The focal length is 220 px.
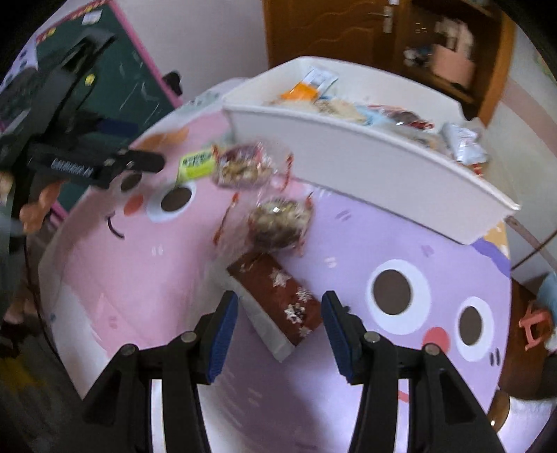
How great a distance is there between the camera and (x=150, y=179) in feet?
0.845

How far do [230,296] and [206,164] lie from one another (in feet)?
0.601

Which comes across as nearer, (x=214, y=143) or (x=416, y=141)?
(x=416, y=141)

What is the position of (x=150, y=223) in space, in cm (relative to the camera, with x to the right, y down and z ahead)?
(-14.5, -0.5, 21.3)

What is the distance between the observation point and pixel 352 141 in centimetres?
15.3

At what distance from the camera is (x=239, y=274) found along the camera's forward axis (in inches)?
6.24

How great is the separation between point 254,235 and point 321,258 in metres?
0.060

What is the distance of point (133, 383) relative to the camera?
0.042m

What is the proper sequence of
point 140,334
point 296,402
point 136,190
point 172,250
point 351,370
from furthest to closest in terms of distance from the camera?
point 136,190 → point 172,250 → point 140,334 → point 296,402 → point 351,370

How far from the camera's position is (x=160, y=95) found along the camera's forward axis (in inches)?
20.34

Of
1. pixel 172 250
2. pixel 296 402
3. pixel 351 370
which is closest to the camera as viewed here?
pixel 351 370

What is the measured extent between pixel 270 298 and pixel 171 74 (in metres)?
0.743

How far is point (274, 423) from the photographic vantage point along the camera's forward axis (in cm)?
10.5

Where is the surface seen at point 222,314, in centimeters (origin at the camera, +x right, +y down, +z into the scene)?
(-2.5, 3.9, 8.6)

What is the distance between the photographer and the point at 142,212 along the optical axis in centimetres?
22.4

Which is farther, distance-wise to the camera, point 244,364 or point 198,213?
point 198,213

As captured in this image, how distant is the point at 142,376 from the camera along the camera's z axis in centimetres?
5.2

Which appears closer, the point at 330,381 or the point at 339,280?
the point at 330,381

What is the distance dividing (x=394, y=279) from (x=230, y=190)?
188mm

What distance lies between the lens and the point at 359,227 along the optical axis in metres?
0.193

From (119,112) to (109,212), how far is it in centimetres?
43.8

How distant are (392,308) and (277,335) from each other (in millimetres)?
95

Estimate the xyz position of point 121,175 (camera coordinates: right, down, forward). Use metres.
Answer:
(-0.258, -0.088, 0.276)
